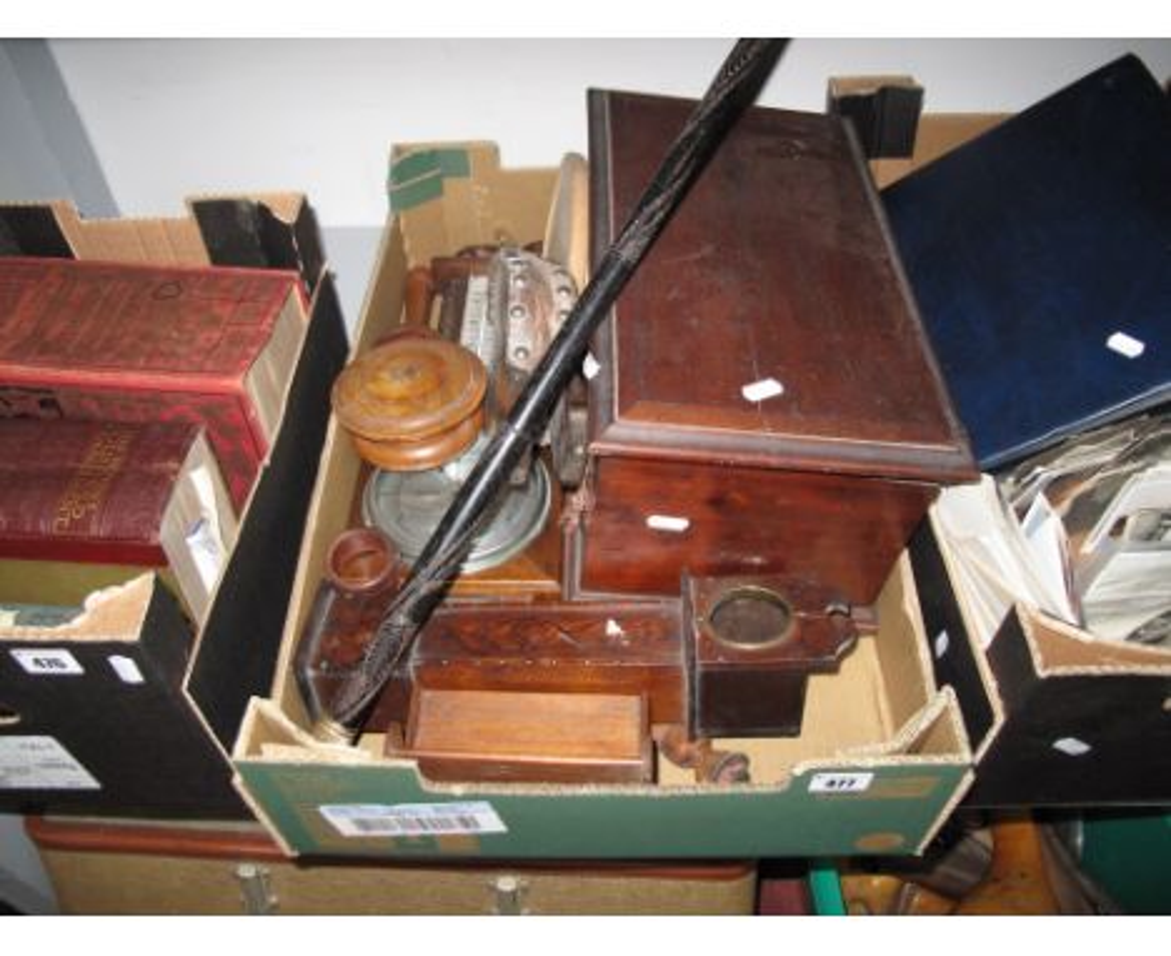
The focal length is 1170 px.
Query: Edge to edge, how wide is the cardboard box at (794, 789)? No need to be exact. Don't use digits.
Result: Forty-three centimetres.
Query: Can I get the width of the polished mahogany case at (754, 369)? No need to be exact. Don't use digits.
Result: Twenty-one centimetres.
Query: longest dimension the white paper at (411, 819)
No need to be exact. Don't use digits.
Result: Eleven centimetres.
